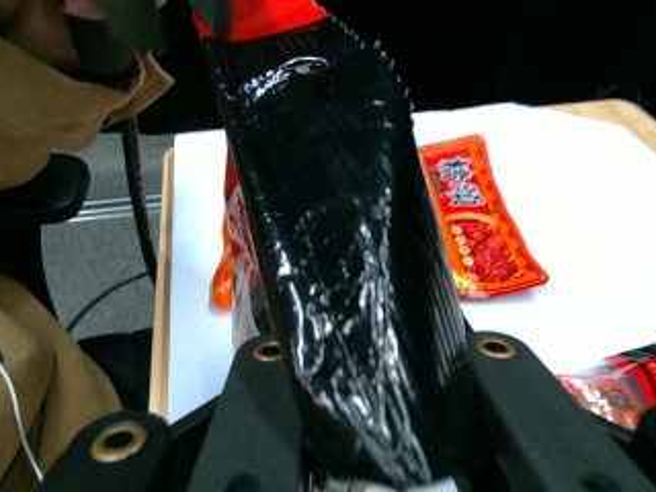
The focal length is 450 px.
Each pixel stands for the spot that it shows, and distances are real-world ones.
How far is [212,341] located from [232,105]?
0.255m

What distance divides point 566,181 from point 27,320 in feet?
1.633

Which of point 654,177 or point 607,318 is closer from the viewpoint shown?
point 607,318

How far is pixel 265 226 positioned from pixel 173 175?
39.5cm

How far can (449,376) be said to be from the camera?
6.5 centimetres

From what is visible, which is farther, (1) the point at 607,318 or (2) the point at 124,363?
(2) the point at 124,363

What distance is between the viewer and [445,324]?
0.068 metres

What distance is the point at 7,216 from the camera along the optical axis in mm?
362

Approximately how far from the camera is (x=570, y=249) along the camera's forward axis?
38.5cm

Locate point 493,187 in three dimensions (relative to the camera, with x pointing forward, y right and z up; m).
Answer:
(0.424, 0.156, 0.055)

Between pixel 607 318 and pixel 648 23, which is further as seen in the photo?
pixel 648 23

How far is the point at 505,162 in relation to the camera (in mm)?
462

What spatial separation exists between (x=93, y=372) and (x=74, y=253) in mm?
1006

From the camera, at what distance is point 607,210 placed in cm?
42.1

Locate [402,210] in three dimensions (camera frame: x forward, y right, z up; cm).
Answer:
(7.1, 1.2, 0.6)

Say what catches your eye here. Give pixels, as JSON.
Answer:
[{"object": "glossy black film", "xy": [345, 236]}]

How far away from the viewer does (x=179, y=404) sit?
0.283m

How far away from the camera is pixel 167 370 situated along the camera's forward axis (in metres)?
0.301
